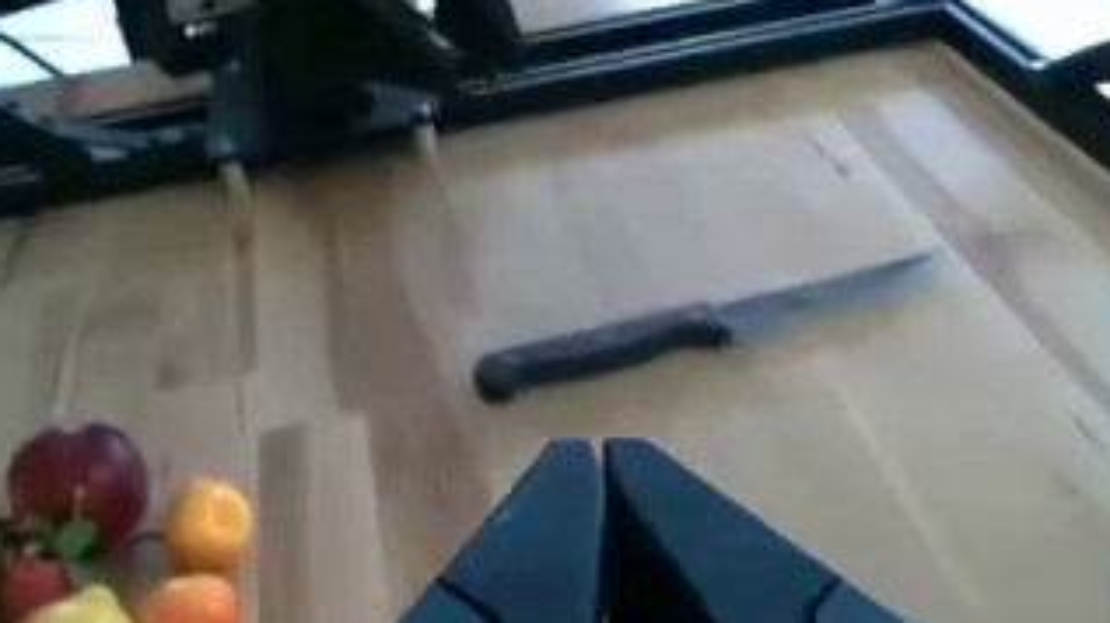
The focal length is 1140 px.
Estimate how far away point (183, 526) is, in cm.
38.9
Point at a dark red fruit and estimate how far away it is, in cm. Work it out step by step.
Position in the image: (75, 470)
Opposite edges: (18, 451), (144, 503)
Size in the image = √((144 - 18)² + (503 - 451)²) = 136 px
Real size ≈ 4.7 cm
Depth = focal length × real size / size in the image = 1140 × 4.7 / 136 = 39.4 cm
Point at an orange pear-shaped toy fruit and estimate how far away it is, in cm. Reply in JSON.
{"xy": [190, 610], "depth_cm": 35.3}
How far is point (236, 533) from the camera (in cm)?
39.2
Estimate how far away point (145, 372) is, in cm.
49.7
